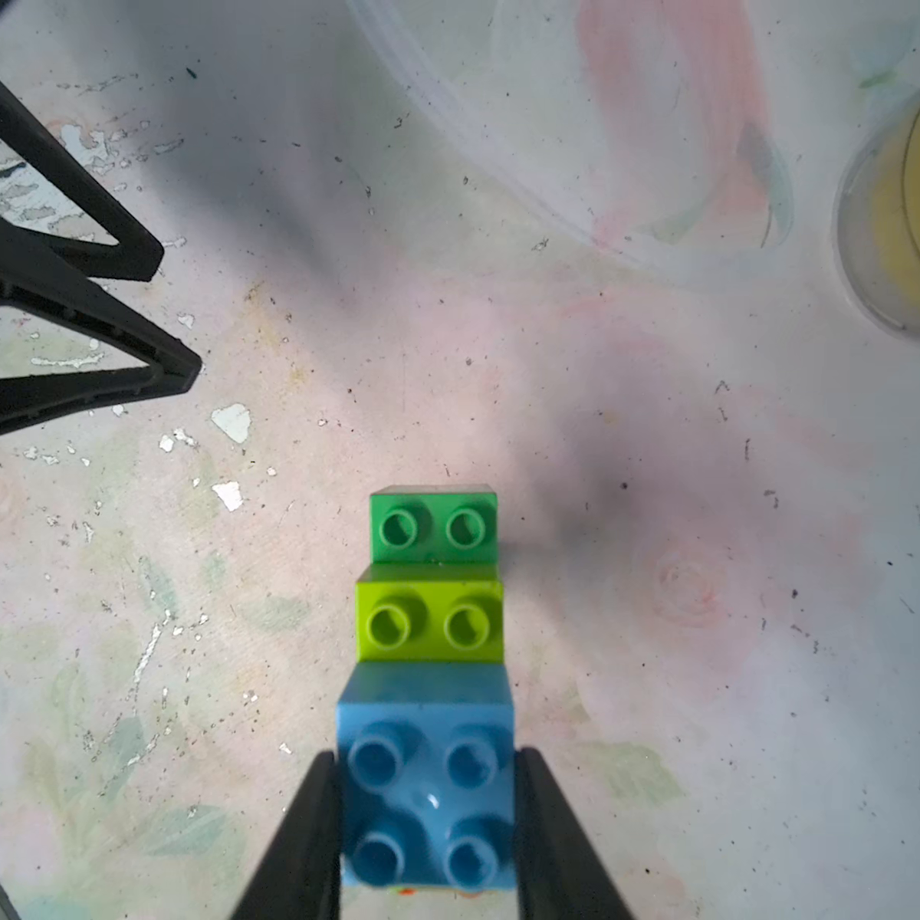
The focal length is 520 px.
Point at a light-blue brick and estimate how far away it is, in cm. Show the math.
Pixel: (425, 803)
Edge pixels: (341, 776), (512, 775)
Apparent size = √((512 − 341)² + (776 − 775)²) = 171 px
True size ≈ 2.9 cm
Distance = focal length × true size ÷ apparent size = 520 × 2.9 ÷ 171 = 8.8 cm
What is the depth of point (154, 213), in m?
0.27
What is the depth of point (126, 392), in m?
0.16
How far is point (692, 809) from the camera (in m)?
0.26
